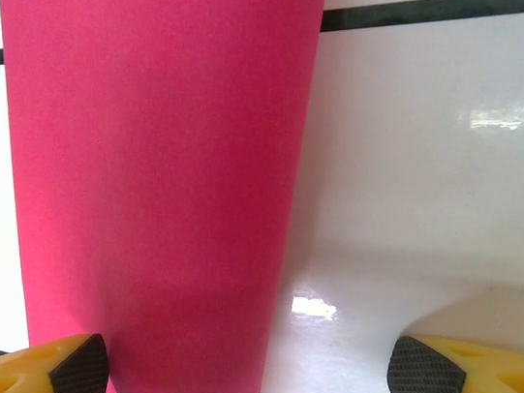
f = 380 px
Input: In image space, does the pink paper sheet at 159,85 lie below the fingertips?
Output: no
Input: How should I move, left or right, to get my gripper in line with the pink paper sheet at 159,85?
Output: left
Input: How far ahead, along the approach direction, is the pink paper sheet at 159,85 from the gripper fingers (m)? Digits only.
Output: 0.010
